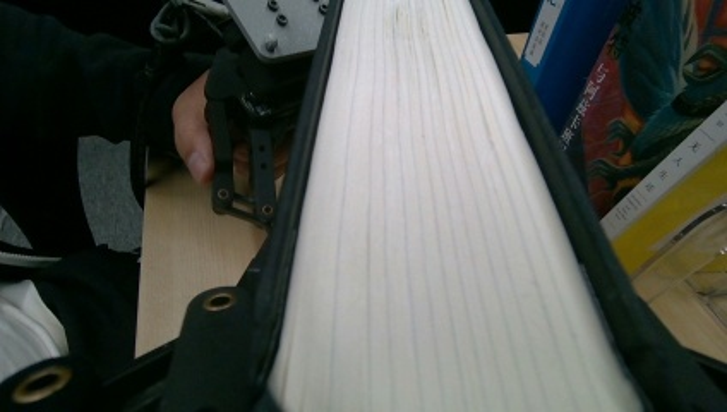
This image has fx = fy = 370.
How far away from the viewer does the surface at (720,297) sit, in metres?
0.287 m.

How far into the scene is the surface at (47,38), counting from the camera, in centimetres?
28.0 cm.

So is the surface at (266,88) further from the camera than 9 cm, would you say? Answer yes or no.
Yes.

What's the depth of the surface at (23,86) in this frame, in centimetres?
28.3 cm.

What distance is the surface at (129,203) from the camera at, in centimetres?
112.2 cm.

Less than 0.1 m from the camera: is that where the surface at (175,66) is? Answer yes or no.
No.

